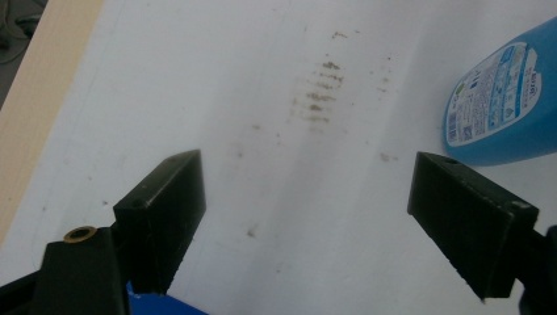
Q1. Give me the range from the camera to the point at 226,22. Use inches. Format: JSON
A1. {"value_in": 11.8}

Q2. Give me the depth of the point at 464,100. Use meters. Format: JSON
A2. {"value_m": 0.232}

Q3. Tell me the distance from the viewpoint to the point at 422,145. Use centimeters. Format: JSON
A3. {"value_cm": 26.4}

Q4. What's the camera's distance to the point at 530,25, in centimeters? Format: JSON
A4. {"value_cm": 26.6}

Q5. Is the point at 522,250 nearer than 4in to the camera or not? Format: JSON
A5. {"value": true}

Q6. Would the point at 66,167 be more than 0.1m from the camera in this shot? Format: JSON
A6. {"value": true}

